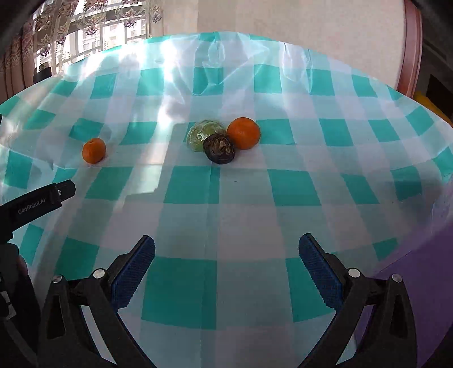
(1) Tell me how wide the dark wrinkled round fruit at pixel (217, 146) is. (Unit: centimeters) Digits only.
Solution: 3.2
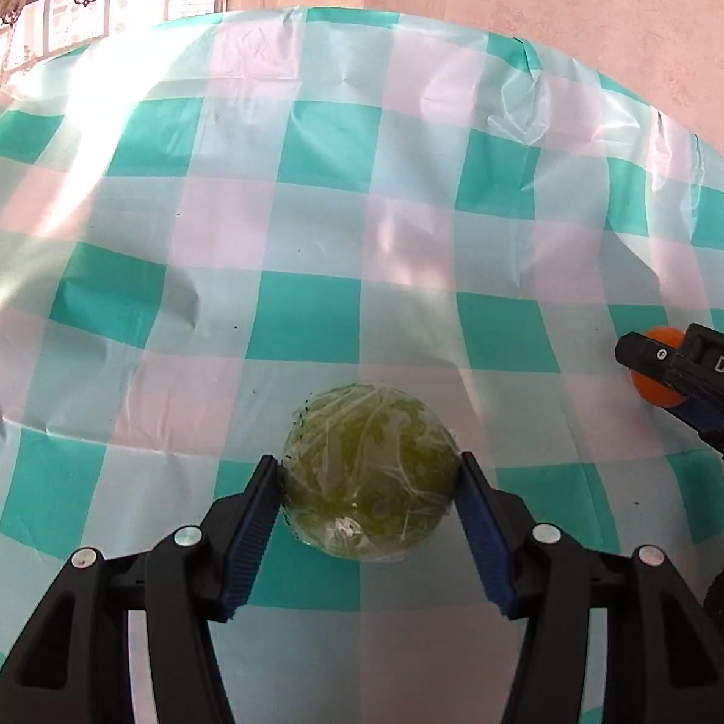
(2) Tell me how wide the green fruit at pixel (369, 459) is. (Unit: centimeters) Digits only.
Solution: 5.0
